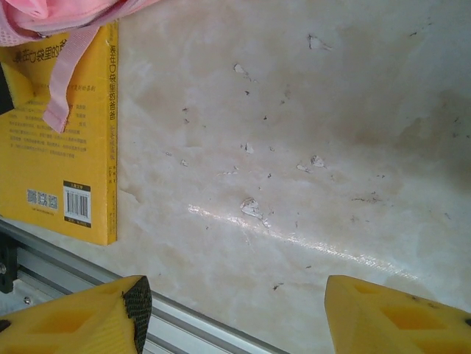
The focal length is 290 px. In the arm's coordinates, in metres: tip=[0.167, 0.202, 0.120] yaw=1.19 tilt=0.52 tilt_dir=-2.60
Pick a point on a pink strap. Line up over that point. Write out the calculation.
Pink strap: at (61, 80)
Going straight down, the gripper lands at: (305, 210)
Offset right in the picture: about -0.198 m
Offset up in the picture: about 0.097 m
Picture right, in the arm's axes = (cos(yaw), sin(yaw)) = (cos(1.19), sin(1.19)) = (0.372, 0.928)
Picture up, in the arm's axes = (-sin(yaw), cos(yaw)) = (-0.928, 0.372)
Move = offset right * picture right + offset up * picture up = -0.198 * (0.372, 0.928) + 0.097 * (-0.928, 0.372) = (-0.164, -0.148) m
Goal = tip + move = (0.167, 0.202) + (-0.164, -0.148) = (0.003, 0.054) m
Length of the move = sqrt((-0.164)^2 + (-0.148)^2) = 0.221 m
Lined up already (within 0.02 m)? 0.221 >= 0.02, so no
